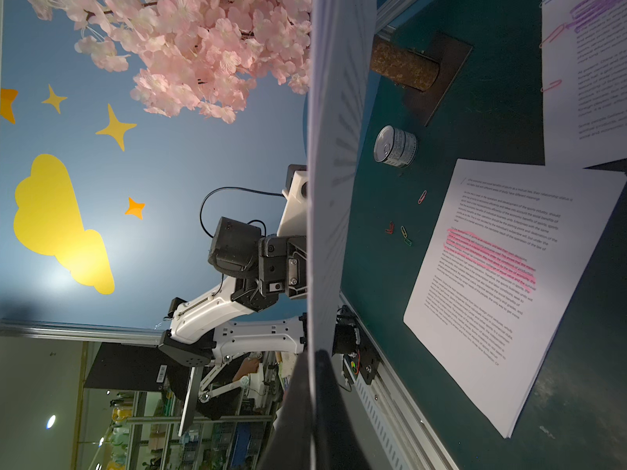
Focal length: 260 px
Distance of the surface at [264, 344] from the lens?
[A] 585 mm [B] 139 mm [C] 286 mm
A
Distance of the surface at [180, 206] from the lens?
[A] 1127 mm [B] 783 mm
B
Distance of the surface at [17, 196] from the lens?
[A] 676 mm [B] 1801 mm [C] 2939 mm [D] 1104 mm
A
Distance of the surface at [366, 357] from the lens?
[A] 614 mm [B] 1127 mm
A
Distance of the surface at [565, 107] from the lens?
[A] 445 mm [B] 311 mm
B
